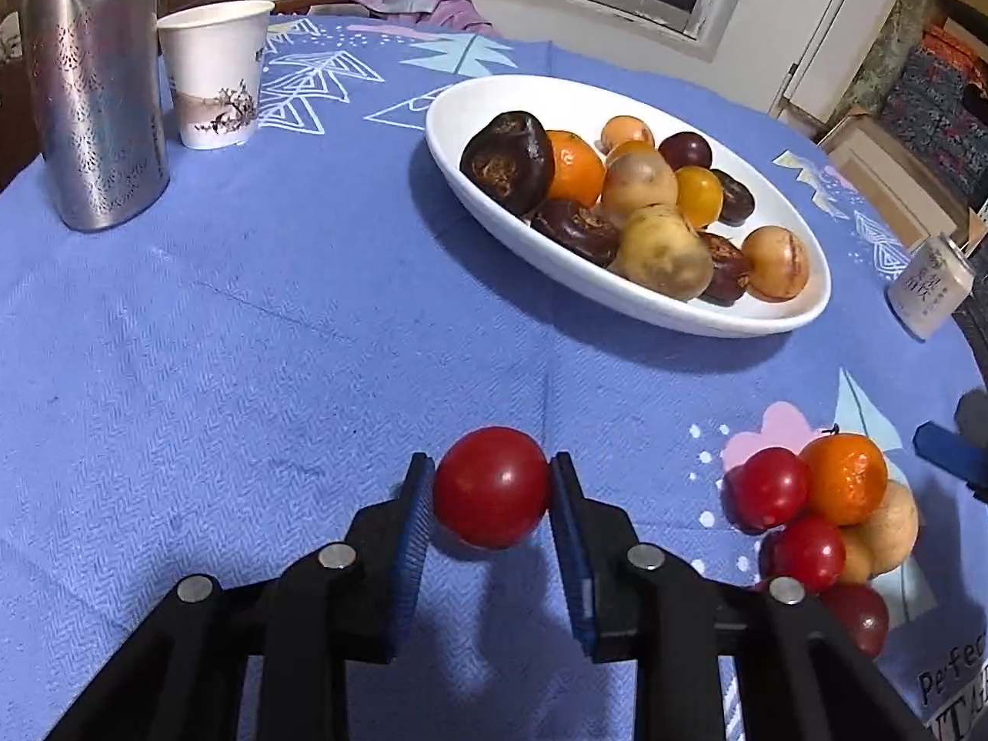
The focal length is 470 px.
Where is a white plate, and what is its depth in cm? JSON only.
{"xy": [575, 106], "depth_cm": 31.5}
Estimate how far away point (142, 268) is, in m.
0.167
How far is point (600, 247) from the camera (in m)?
0.192
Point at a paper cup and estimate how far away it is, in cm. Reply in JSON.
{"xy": [211, 44], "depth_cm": 17.9}
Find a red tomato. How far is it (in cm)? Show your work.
Position in the image: (489, 492)
Endpoints: (464, 541), (519, 432)
Size in pixels = √((519 − 464)² + (541 − 432)²) = 122 px
Actual size ≈ 3.1 cm
Distance from the camera = focal length × actual size / size in pixels = 470 × 3.1 / 122 = 11.9 cm
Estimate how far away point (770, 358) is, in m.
0.221
